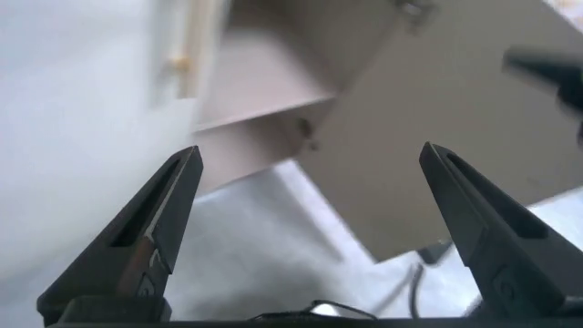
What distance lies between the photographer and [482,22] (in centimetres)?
46.0

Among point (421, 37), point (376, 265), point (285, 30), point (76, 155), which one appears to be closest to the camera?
point (76, 155)

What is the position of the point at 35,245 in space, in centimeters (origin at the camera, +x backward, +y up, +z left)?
(-52.3, -13.6, 45.1)

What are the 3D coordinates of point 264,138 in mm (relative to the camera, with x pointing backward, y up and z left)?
(-877, 89, 75)

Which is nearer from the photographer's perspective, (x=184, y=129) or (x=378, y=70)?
(x=184, y=129)

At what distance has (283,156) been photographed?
35.39 inches

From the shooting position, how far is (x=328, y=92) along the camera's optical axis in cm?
68.4

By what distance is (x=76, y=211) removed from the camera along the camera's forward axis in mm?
492

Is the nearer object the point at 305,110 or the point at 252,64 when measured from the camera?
the point at 252,64

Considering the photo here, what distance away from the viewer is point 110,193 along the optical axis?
49.8cm

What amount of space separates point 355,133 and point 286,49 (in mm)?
258

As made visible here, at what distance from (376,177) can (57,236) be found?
26.73 inches

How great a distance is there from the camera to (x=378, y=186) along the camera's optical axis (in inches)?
29.74

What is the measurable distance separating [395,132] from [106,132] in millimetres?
547

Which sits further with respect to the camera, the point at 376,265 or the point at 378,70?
the point at 376,265

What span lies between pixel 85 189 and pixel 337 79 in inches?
21.69

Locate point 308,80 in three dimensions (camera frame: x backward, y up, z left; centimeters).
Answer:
(-66.6, 19.6, -4.0)

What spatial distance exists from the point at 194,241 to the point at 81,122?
504 millimetres

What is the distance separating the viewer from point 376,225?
2.687 feet

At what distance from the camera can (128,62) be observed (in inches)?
11.29

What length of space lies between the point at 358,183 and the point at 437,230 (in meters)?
0.22

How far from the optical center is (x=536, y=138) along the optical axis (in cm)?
47.5

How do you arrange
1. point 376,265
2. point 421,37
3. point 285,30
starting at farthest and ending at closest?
point 376,265, point 285,30, point 421,37
